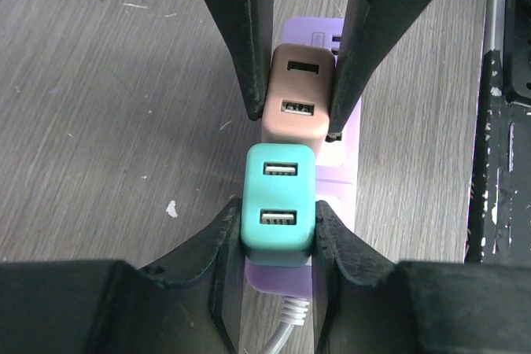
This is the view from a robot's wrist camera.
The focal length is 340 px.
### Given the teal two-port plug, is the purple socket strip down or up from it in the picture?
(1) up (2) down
1

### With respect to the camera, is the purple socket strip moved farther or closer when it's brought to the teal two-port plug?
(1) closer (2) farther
1

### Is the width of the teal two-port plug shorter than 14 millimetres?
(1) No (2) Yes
1

